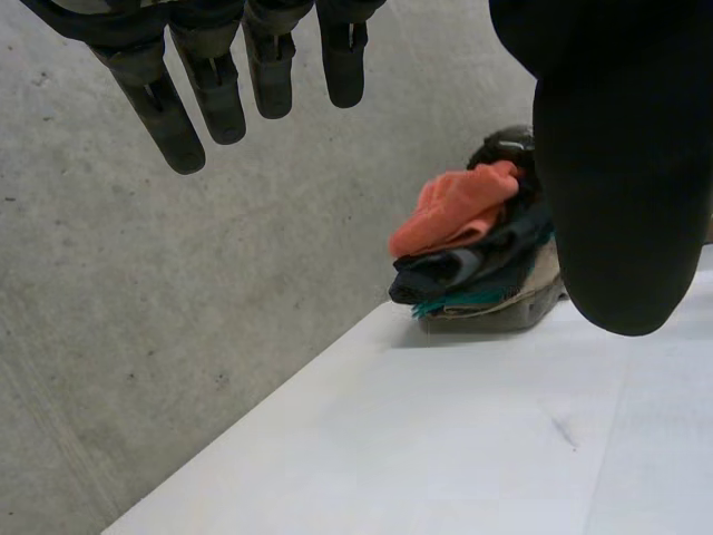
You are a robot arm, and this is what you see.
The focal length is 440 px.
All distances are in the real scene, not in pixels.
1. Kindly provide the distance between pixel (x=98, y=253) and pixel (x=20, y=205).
10.4 centimeters
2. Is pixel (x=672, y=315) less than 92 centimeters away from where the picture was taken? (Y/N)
Y
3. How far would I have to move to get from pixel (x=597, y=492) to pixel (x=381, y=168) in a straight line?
88.9 centimeters
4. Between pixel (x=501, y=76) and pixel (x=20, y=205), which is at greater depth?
pixel (x=501, y=76)
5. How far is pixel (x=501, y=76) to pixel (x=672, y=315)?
153.9 centimeters
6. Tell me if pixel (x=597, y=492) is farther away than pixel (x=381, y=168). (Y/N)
N
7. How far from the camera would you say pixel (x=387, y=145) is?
112.3 centimeters
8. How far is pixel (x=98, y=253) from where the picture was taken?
60.4 centimeters
